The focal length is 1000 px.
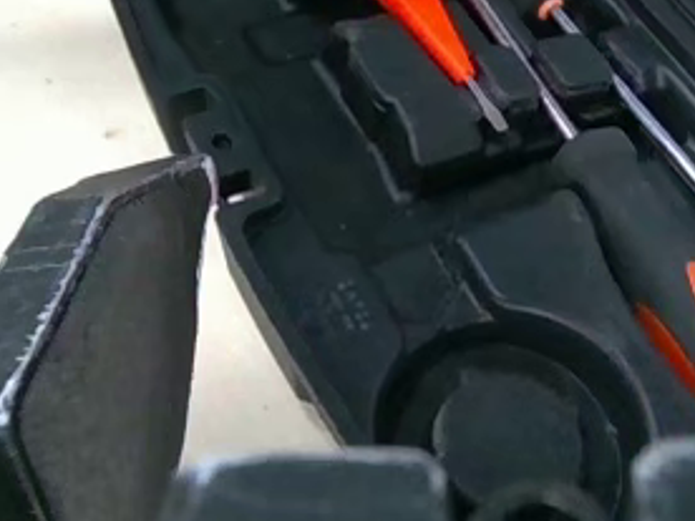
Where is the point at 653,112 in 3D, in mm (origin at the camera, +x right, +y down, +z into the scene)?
(84, -41, 264)

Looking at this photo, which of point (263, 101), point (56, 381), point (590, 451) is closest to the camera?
point (56, 381)

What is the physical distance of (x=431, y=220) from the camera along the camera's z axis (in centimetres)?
24.4

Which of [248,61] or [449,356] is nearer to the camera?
[449,356]

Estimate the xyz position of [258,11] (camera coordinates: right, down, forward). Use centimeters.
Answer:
(-2.5, -7.2, 28.4)

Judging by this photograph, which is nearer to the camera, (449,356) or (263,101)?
(449,356)

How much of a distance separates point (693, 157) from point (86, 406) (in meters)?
0.219

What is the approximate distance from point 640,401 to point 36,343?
0.168m

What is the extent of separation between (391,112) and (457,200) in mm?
29

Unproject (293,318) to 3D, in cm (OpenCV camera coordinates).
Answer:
(-1.1, 1.2, 21.7)

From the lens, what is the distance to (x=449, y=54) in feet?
0.873

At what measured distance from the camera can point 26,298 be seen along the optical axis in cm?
6.9

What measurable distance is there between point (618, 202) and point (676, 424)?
5.8 centimetres

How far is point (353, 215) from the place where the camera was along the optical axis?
244 millimetres

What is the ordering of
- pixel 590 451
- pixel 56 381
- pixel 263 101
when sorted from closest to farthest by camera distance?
pixel 56 381 < pixel 590 451 < pixel 263 101

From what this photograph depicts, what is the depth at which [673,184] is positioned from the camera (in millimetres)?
253

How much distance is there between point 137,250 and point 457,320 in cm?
14.9

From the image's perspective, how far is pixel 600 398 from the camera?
0.216 meters

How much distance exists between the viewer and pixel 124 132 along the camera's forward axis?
0.262 metres

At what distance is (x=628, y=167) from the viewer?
247mm

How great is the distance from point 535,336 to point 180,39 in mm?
127

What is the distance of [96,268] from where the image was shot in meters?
0.073

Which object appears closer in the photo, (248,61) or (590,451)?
(590,451)
